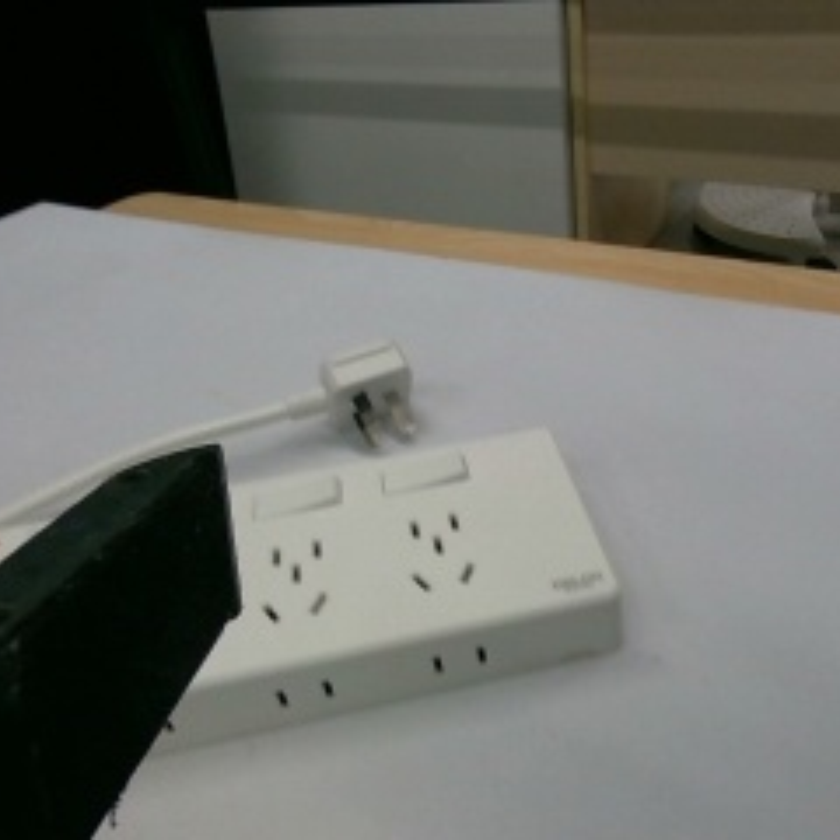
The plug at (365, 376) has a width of 4 cm.
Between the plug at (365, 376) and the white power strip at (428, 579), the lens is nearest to the white power strip.
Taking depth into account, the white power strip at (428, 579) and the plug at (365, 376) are 11 cm apart.
